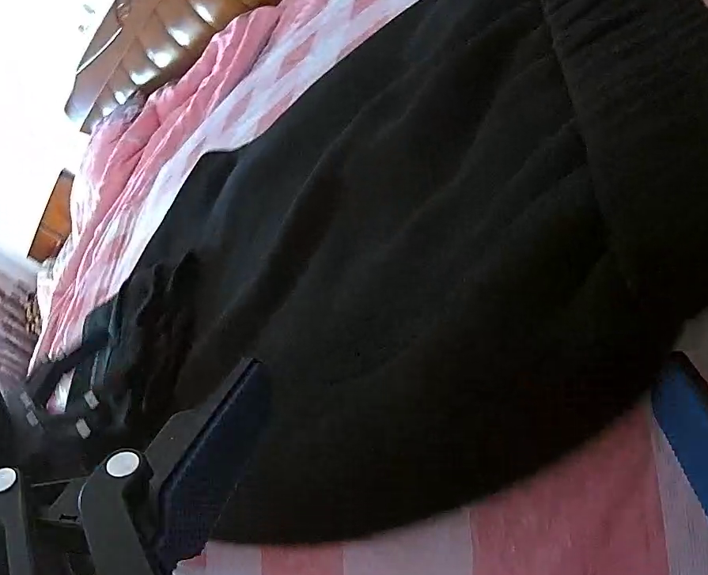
What's the 3D distance the spot at pixel (584, 253) to the spot at pixel (178, 175) (centimetres)?
63.1 centimeters.

Please compute the straight-line distance between the spot at pixel (386, 228) and the pants at (461, 197). Measure in centimetres.
3.8 centimeters.

Depth-wise, the spot at pixel (425, 141) or the pants at (461, 197): which comes first?
The pants at (461, 197).

What's the camera's distance to the spot at pixel (386, 228) (centimetres)?
19.1 centimeters.

What distance is the spot at pixel (178, 175) from the camera at (centimetres)?
64.7 centimeters.

Which is further off, the spot at pixel (584, 253) or the spot at pixel (131, 55)?
The spot at pixel (131, 55).

From where this photo was taken, how far away is the spot at pixel (116, 43) (centimetres)?
186.1 centimeters.

